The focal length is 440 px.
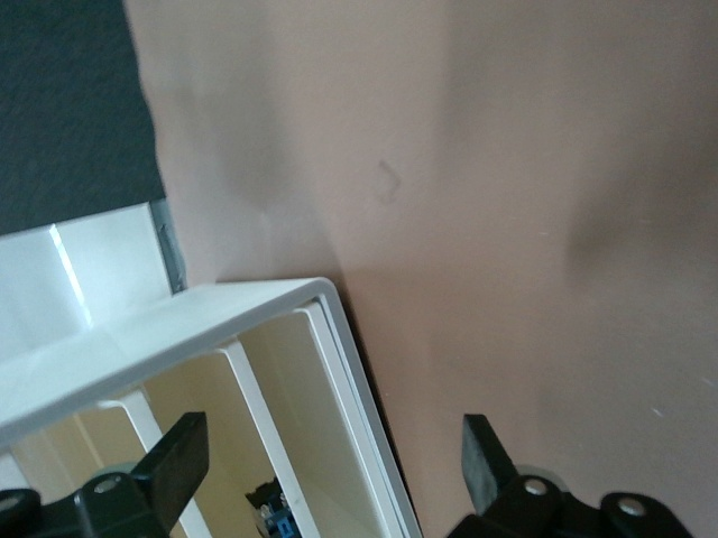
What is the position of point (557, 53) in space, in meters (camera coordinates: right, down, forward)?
(0.072, -0.082, 0.161)

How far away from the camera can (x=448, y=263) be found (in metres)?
0.24

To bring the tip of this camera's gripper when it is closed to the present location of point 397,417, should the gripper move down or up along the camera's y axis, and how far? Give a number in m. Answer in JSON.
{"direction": "down", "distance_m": 0.052}

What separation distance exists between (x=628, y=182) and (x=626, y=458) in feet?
0.41

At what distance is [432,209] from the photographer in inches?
9.38

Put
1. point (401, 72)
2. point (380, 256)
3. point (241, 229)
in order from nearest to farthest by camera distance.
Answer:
point (401, 72) < point (380, 256) < point (241, 229)

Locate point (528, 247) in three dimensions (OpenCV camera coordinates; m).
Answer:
(0.076, -0.012, 0.198)

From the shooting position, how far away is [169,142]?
0.58 meters

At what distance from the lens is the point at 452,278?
0.24 meters

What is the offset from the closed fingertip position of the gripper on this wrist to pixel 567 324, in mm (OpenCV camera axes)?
(103, -39, 31)

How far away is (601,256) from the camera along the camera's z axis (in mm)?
173

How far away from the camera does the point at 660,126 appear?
5.62 inches

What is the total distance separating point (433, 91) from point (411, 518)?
0.34 m

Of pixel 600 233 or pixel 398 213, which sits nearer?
pixel 600 233

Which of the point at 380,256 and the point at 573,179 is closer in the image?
the point at 573,179

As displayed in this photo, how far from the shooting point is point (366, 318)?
0.33 meters

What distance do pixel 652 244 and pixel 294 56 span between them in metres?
0.24

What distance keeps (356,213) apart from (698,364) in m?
0.20

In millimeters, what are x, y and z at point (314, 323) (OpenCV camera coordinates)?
(-37, 38, 334)

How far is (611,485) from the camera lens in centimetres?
20.4

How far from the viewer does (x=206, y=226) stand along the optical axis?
57.2 centimetres

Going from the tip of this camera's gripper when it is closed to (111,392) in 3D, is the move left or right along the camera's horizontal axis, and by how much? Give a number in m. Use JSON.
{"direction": "left", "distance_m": 0.133}

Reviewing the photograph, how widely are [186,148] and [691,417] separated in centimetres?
54.4

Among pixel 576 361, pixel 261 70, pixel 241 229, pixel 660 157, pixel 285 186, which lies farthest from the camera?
pixel 241 229

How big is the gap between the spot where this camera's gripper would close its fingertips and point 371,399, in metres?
0.19

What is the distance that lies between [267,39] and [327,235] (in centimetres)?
14.8

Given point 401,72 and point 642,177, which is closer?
point 642,177
